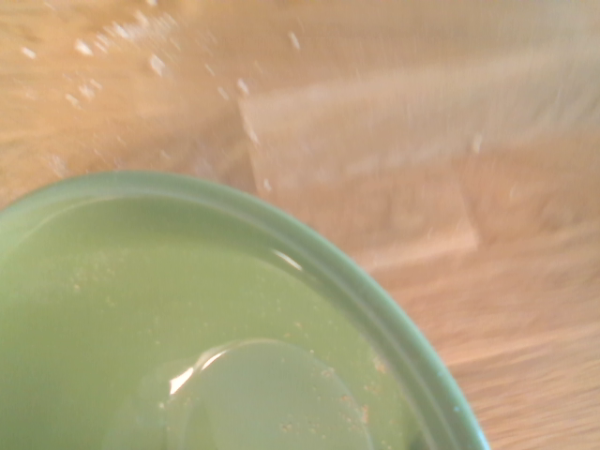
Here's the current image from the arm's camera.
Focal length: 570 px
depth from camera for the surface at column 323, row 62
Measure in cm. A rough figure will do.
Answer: Around 29cm.
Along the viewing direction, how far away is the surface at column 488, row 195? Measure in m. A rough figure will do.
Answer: Around 0.28m.
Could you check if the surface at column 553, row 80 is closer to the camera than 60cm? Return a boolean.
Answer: True
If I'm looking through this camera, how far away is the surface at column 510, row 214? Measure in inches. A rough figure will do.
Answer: Around 11in.
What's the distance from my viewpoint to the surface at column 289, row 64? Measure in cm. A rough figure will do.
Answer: Around 29cm.
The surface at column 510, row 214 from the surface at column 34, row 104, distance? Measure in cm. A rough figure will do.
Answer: Around 23cm.
